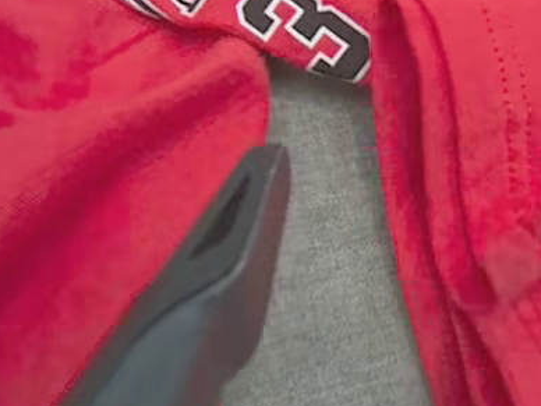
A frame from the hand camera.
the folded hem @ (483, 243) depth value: 133 mm
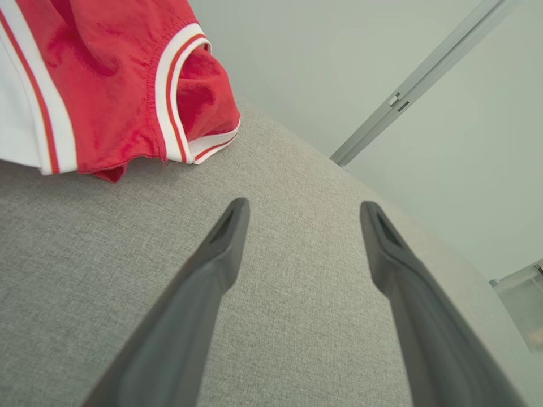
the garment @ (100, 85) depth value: 184 mm
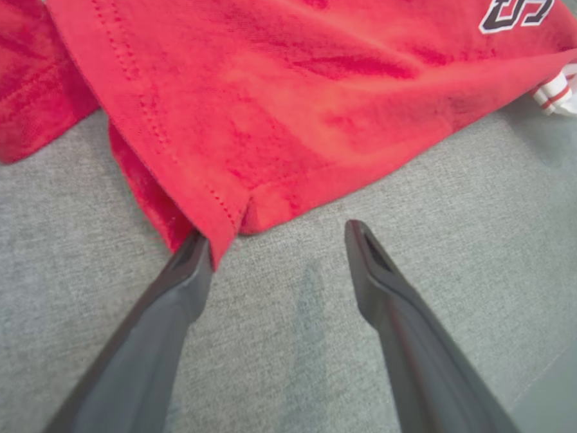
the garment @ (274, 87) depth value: 125 mm
